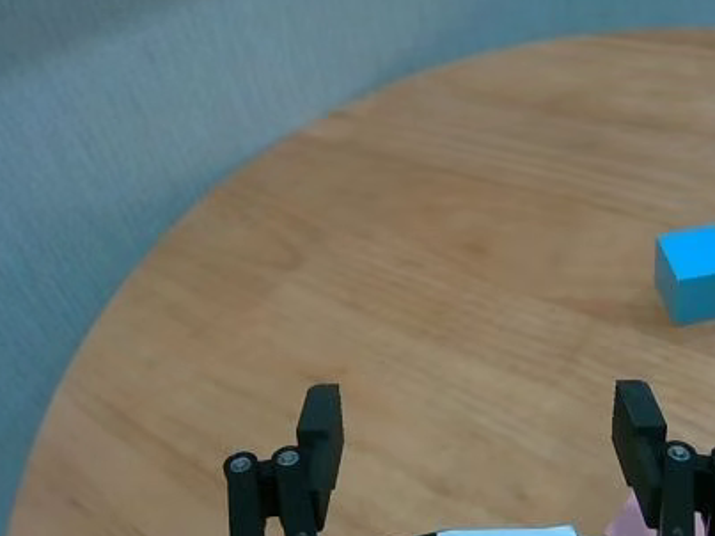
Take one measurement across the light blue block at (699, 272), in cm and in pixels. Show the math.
True size ≈ 4.1 cm
Opposite edges: (692, 229), (707, 319)
Size in the image = √((707 − 692)² + (319 − 229)²) = 91 px
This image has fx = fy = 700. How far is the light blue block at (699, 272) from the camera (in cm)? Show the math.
Depth = focal length × true size / size in the image = 700 × 4.1 / 91 = 31.5 cm
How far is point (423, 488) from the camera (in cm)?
27.9
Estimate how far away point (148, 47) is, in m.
0.43
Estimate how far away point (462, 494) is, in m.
0.28
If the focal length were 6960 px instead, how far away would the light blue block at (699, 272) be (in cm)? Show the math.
Depth = focal length × true size / size in the image = 6960 × 4.1 / 91 = 313.6 cm
